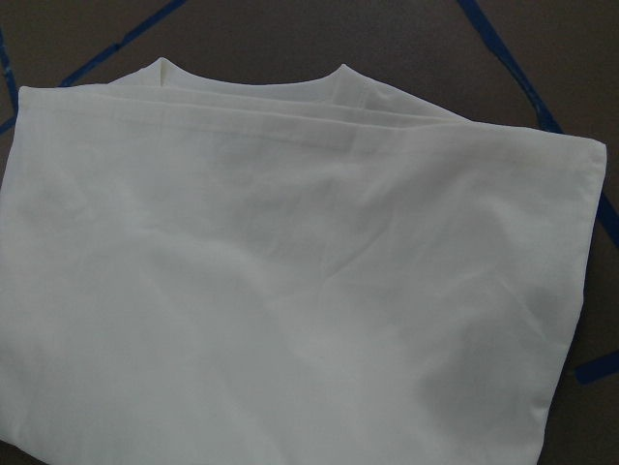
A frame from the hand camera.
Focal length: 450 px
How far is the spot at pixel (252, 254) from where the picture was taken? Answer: 32.6 cm
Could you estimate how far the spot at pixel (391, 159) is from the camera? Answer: 29.8 cm
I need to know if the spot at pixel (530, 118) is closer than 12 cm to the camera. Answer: no
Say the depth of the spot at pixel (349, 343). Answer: 29.5 cm
